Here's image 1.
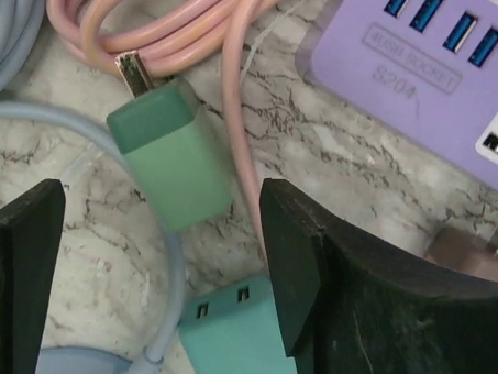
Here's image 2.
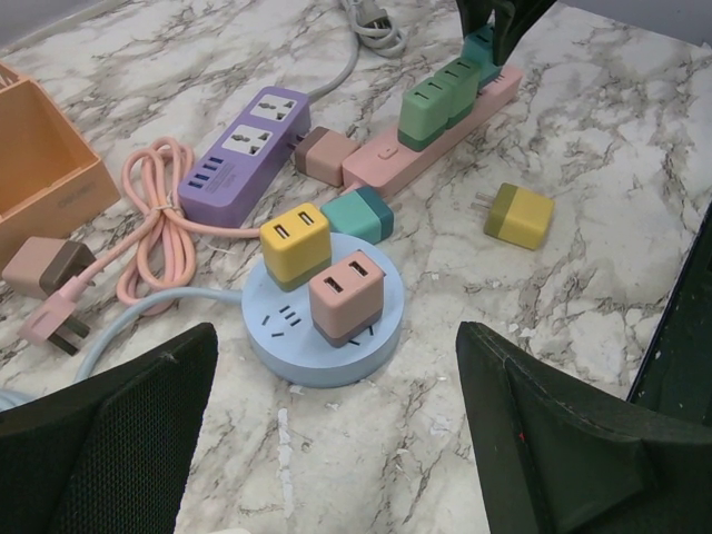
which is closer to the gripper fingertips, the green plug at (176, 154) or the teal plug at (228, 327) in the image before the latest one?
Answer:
green plug
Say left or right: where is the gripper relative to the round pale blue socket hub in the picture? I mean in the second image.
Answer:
right
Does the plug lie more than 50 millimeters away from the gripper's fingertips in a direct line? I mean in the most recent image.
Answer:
yes
